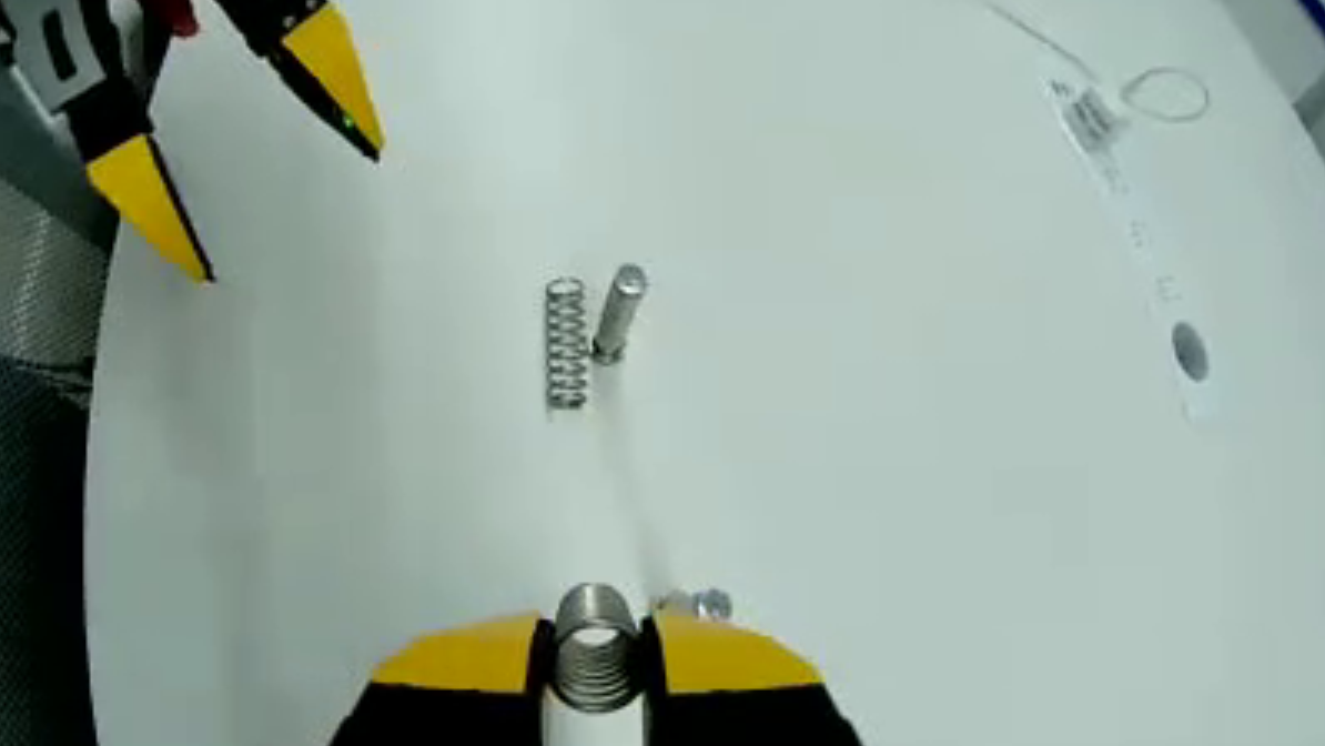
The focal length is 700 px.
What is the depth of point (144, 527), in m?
0.22
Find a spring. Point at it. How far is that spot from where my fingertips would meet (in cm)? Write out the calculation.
Where the fingertips would meet: pixel (619, 610), depth ≈ 12.5 cm
Spring: pixel (567, 348), depth ≈ 27.7 cm
Forward = object depth - fingertip depth = 27.7 - 12.5 = 15.2 cm
Right of the fingertips ≈ -1.6 cm
Down from the fingertips ≈ -3.8 cm
Distance = sqrt(forward^2 + right^2 + down^2) = sqrt(15.2^2 + (-1.6)^2 + (-3.8)^2) = 15.7 cm
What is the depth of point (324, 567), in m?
0.23
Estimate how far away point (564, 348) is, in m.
0.28
